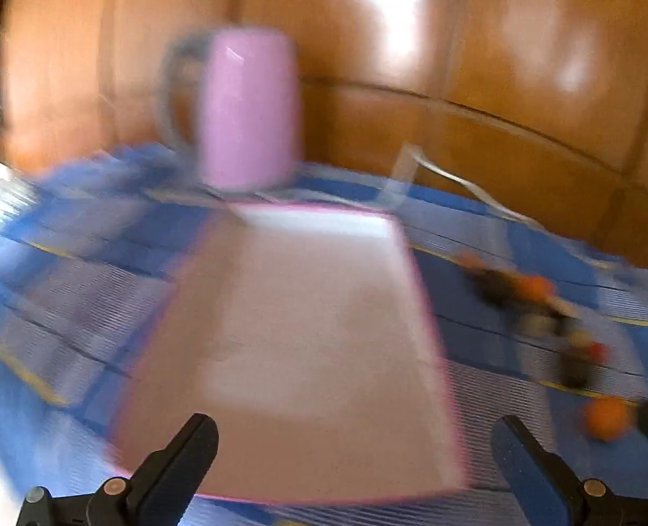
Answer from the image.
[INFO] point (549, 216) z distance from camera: 48.6 centimeters
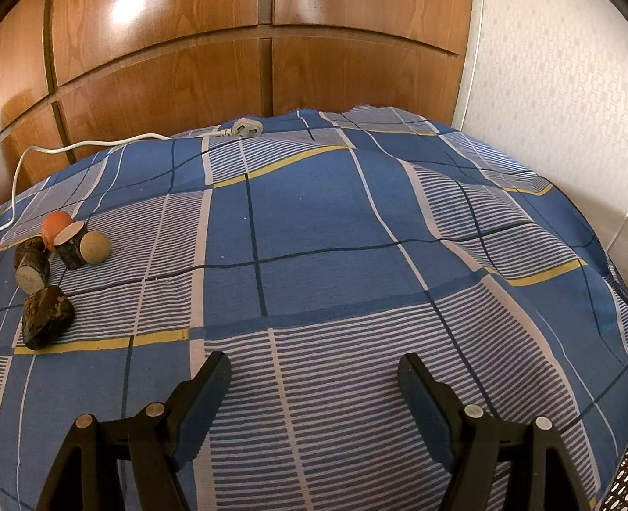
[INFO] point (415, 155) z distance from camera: 29.6 centimeters
